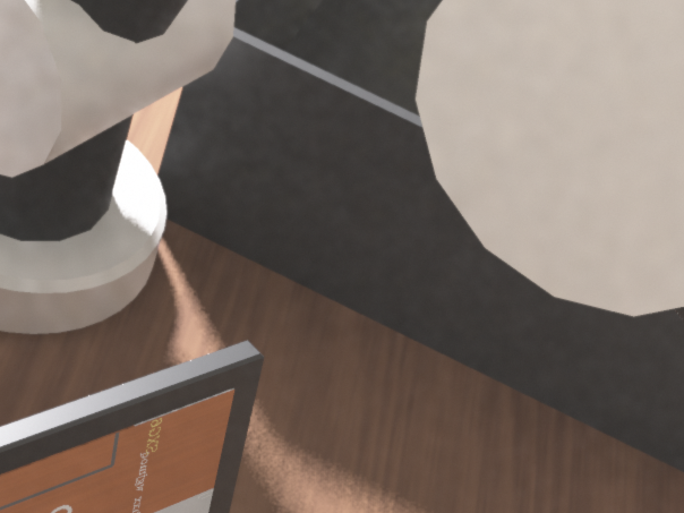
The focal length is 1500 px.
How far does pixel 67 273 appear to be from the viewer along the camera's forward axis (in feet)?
2.184

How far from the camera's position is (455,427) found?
718 millimetres

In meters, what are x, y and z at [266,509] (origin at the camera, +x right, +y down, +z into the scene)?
(-0.033, 0.109, 0.651)

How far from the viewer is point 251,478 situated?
660 millimetres

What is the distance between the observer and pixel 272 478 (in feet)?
2.177

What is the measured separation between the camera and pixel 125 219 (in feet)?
2.299

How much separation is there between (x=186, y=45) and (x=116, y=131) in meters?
0.051

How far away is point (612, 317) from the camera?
701mm

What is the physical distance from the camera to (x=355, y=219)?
2.360ft

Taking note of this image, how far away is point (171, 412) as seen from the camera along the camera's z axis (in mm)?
406

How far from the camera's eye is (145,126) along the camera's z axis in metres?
0.807

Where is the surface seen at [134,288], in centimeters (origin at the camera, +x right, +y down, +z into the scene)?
(-9.7, 1.5, 70.1)

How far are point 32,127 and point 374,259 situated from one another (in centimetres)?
20.2

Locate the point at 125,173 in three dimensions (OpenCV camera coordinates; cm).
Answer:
(-10.4, -4.0, 72.3)

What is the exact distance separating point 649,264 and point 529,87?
5.3 cm
